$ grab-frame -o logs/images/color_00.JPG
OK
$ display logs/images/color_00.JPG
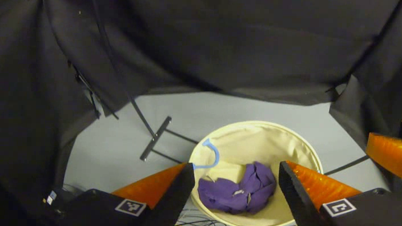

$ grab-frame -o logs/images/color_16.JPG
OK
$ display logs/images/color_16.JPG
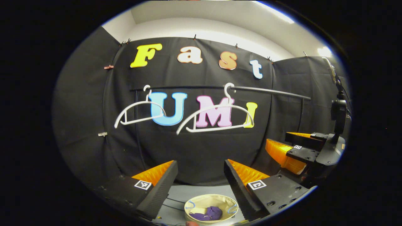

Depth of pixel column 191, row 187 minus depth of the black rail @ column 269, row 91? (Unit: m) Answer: 0.672
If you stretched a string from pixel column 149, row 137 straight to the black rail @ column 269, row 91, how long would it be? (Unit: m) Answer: 0.958
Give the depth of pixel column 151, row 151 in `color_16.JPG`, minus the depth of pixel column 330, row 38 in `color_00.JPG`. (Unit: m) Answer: 0.207
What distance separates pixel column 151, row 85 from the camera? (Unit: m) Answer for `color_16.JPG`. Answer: 0.769
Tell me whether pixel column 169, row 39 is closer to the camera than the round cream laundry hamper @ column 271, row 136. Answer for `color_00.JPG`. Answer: no
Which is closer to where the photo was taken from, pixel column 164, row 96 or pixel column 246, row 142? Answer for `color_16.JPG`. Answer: pixel column 164, row 96
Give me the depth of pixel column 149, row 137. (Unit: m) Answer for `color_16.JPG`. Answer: 0.814
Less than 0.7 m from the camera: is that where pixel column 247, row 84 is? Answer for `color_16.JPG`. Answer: no
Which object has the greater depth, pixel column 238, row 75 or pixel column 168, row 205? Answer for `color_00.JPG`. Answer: pixel column 238, row 75
